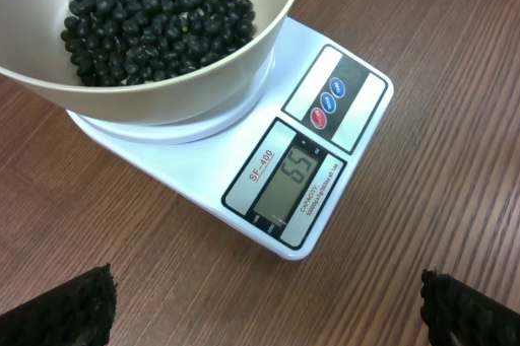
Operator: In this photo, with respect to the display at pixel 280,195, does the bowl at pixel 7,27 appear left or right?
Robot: left
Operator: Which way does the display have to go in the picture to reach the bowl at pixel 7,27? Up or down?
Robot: up
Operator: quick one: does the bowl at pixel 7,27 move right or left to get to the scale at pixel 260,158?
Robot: right
